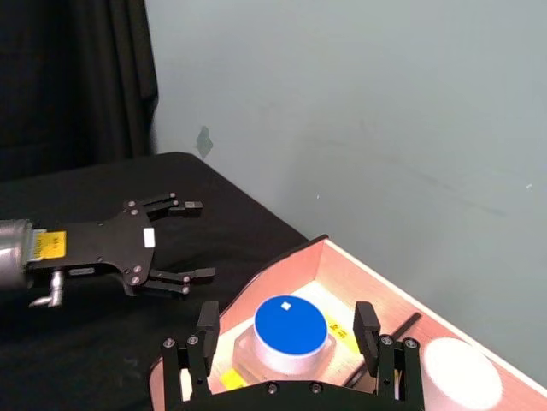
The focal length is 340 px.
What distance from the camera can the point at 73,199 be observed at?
0.589 meters

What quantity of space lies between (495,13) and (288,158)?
32.7 cm

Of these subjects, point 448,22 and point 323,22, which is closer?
point 448,22

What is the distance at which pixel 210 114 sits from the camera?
2.316 ft

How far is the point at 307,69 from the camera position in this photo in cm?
47.8

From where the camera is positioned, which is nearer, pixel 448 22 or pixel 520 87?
pixel 520 87

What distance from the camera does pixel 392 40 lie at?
0.374 meters

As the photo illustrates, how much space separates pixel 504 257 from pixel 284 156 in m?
0.340

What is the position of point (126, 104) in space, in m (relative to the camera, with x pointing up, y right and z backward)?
(0.252, -0.361, -0.837)

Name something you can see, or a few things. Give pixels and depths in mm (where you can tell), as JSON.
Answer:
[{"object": "watermelon frost", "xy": [290, 339]}, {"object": "facial cleanser", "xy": [462, 377], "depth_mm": 159}]

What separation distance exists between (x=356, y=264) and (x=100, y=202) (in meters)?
0.475

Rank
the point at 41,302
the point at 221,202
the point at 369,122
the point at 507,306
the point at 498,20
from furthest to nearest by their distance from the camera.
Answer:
the point at 221,202, the point at 369,122, the point at 507,306, the point at 498,20, the point at 41,302

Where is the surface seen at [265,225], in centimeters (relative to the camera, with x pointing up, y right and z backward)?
(-3.4, -1.0, -58.9)

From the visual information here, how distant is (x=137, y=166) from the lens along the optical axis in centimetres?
72.2

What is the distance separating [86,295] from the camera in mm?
411

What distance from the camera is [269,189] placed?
623mm

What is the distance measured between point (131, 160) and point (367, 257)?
547 millimetres

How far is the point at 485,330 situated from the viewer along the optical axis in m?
0.386
